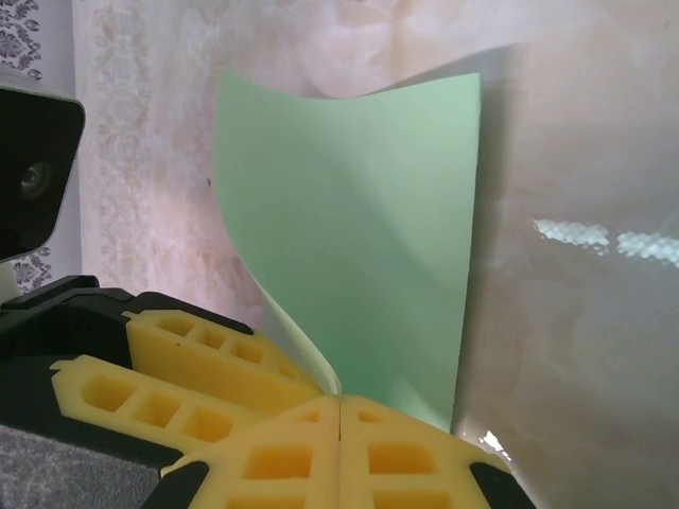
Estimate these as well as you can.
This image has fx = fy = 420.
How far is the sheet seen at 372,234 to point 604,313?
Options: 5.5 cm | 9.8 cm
5.5 cm
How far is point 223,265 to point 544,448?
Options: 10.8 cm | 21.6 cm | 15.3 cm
15.3 cm
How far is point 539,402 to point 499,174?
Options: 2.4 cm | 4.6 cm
4.6 cm
